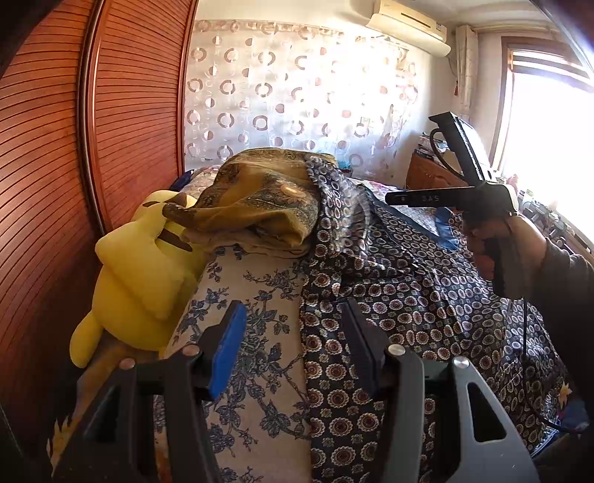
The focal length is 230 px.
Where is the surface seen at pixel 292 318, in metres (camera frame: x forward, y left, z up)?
(0.195, 0.002, -0.064)

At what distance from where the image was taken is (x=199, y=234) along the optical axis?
0.267m

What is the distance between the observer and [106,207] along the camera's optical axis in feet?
1.655

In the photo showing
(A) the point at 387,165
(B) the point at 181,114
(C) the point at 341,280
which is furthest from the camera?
(A) the point at 387,165

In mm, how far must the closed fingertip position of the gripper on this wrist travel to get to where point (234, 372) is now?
75

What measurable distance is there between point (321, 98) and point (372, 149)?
27.28 inches

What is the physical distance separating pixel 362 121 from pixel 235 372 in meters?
2.215

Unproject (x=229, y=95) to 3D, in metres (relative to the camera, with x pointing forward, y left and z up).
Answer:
(1.610, 0.563, 1.317)

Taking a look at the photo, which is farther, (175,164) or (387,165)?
(387,165)

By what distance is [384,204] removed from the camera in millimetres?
453

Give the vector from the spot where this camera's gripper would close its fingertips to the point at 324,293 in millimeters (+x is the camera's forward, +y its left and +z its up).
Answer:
(76, -28, -9)

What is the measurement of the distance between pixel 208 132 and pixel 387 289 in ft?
6.846

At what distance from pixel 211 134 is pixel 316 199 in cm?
196.4

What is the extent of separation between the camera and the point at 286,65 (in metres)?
1.503

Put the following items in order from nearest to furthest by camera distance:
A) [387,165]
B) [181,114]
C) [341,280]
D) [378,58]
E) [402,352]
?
[402,352]
[341,280]
[181,114]
[378,58]
[387,165]

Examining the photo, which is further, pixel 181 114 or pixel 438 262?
pixel 181 114

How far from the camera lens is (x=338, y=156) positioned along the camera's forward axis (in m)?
2.026

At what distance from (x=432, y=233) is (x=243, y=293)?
0.355m

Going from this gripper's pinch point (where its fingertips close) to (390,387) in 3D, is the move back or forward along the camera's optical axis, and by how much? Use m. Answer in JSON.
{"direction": "back", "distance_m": 0.072}

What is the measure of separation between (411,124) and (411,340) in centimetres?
238.6

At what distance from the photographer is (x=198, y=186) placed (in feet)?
3.319

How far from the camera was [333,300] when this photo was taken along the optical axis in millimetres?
209

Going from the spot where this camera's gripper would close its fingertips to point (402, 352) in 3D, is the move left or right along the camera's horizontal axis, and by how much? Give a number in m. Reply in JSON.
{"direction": "right", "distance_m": 0.039}

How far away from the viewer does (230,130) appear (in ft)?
5.908

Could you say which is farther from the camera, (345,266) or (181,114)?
(181,114)

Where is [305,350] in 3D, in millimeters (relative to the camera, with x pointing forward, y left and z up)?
(165, -8, -81)

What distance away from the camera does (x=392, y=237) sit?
0.332 meters
